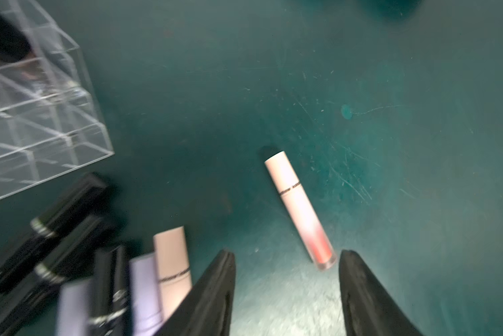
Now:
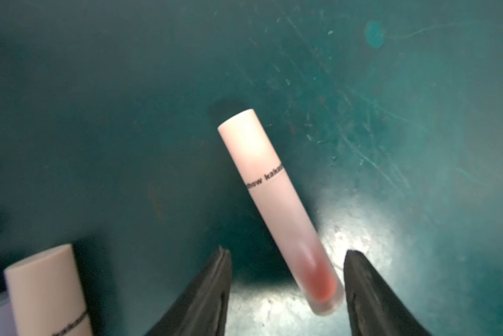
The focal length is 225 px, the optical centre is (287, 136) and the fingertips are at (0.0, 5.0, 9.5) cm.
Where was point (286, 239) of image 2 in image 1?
[302, 226]
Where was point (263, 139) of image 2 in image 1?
[289, 168]
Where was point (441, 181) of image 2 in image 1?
[391, 196]
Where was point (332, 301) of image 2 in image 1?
[328, 263]
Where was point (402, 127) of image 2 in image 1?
[365, 163]
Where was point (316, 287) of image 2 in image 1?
[319, 254]
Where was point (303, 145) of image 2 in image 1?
[309, 173]
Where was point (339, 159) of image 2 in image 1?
[330, 181]
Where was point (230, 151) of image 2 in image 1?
[272, 174]
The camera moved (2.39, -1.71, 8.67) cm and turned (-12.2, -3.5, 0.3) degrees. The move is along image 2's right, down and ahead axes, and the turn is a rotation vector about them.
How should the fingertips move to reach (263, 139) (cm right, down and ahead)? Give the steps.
Match in image 1: (289, 168)
Lens distortion: small
With the camera's turn undone = (289, 168) rotated by (12.2, 3.5, -0.3) degrees = (303, 120)
Disparity in x = 303 - 263 = 40 px
Pixels from centre = 303 - 287 = 16 px
Depth = (focal length · move right - pixels from centre · move ahead) / disparity = (225 · 2.39 - 16 · 8.67) / 40 = (537.75 - 138.72) / 40 = 399.03 / 40 = 10.0 cm
Right of the camera = (x - centre x) · depth / focal length = (263 - 287) · 10.0 / 225 = -1.1 cm
Down from the camera = (y - centre y) · depth / focal length = (139 - 136) · 10.0 / 225 = 0.1 cm
Offset = (right, down, depth) - fingertips = (-1.1, 0.1, 10.0) - (0.0, 5.0, 9.5) = (-1.1, -4.9, 0.5) cm
Between the fingers? no
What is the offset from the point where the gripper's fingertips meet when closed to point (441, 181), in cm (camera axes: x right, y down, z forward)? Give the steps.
Match in image 1: (391, 196)
Lens distortion: small
With the camera's turn undone = (391, 196) rotated by (12.2, 3.5, -0.3) degrees = (405, 147)
Disparity in x = 405 - 441 = -36 px
Pixels from centre = 405 - 287 = 118 px
Depth = (focal length · move right - pixels from centre · move ahead) / disparity = (225 · 2.39 - 118 · 8.67) / (-36) = (537.75 - 1023.06) / (-36) = -485.31 / (-36) = 13.5 cm
Right of the camera ≈ 9.3 cm
Down from the camera ≈ 2.5 cm
Offset = (right, down, depth) - fingertips = (9.3, 2.5, 13.5) - (0.0, 5.0, 9.5) = (9.3, -2.5, 4.0) cm
Between the fingers? no
